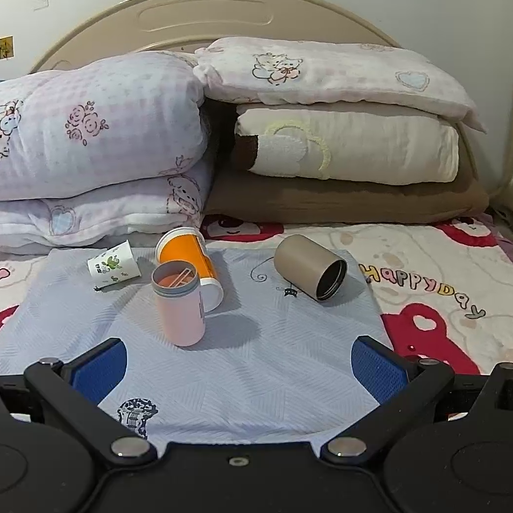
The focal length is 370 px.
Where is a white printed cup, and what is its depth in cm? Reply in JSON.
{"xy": [114, 266], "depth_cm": 60.2}
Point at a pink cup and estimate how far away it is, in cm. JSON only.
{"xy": [174, 280], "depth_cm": 47.3}
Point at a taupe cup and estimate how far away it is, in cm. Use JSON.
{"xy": [313, 269], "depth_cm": 55.9}
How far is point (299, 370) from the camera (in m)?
0.479
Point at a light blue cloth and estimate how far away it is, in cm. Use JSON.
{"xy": [270, 373], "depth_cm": 47.9}
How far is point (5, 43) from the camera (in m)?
1.006
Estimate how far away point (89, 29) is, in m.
0.940
